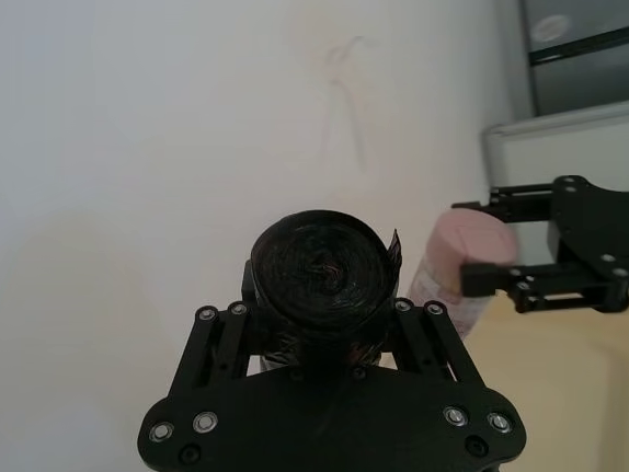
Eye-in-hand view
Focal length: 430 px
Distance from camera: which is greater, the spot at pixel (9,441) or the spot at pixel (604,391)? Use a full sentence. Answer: From the camera's viewpoint, the farther of the spot at pixel (9,441) and the spot at pixel (604,391) is the spot at pixel (604,391).
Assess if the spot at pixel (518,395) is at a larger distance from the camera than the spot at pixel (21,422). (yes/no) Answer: yes
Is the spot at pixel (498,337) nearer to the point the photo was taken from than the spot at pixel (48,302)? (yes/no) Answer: no
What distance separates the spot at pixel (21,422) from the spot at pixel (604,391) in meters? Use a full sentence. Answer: Going straight from the spot at pixel (21,422) to the spot at pixel (604,391) covers 0.531 m.
